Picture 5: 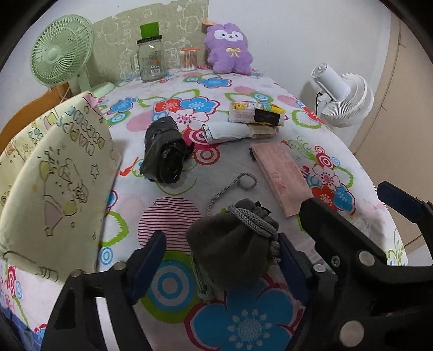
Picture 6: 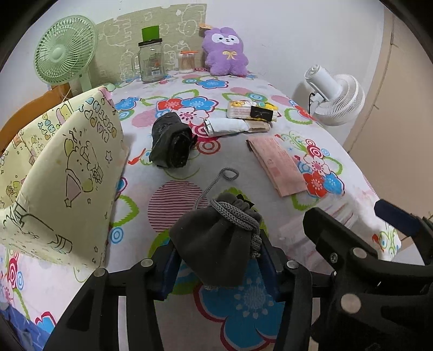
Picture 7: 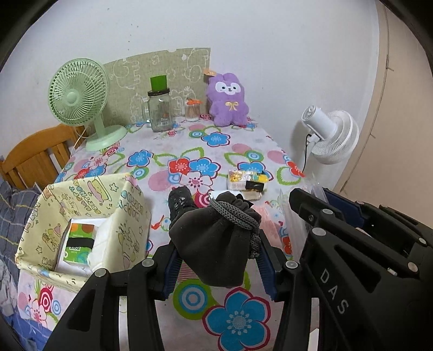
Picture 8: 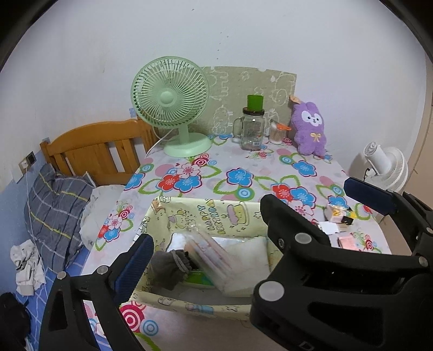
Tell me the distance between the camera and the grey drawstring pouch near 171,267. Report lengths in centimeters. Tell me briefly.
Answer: Roughly 19.8 cm.
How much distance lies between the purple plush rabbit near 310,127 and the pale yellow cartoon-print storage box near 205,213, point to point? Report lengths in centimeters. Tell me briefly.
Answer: Close to 50.5 cm.
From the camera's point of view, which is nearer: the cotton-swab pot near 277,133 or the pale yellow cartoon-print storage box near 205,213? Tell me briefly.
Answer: That would be the pale yellow cartoon-print storage box.
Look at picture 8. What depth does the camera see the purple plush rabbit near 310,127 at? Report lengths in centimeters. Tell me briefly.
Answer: Approximately 50.6 cm.
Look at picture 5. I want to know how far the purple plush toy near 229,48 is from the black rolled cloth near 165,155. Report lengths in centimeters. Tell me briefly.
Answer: Somewhere around 44.8 cm.
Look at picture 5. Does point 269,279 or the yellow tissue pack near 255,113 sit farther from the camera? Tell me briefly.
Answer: Farther: the yellow tissue pack near 255,113
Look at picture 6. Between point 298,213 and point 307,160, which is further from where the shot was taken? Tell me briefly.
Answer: Farther: point 307,160
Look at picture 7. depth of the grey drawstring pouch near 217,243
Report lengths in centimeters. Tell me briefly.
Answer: Close to 9.1 cm.
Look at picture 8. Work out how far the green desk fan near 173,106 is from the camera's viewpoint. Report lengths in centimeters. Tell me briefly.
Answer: 38.3 cm, roughly.
